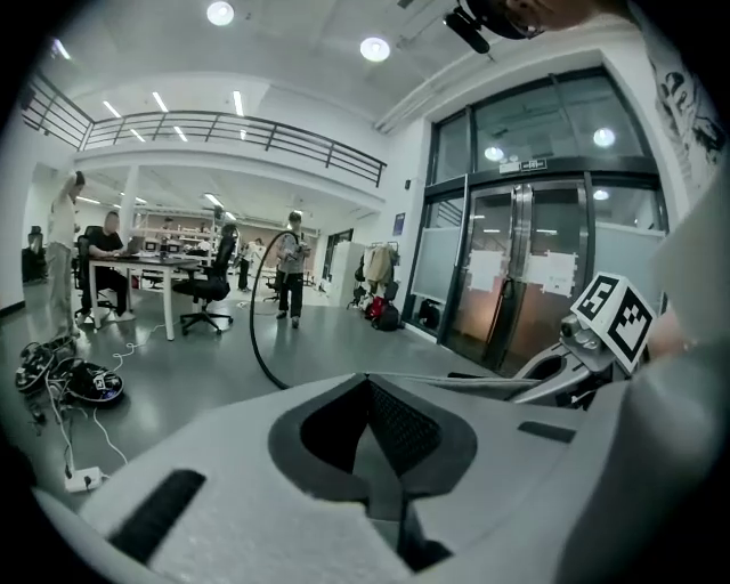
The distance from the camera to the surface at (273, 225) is seven hundred twenty-three centimetres.
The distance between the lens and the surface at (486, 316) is two hundred three centimetres.
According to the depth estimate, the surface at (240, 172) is two hundred forty-three centimetres from the camera.
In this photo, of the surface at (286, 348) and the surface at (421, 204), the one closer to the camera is the surface at (286, 348).
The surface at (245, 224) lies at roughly six hundred sixty-five centimetres from the camera.
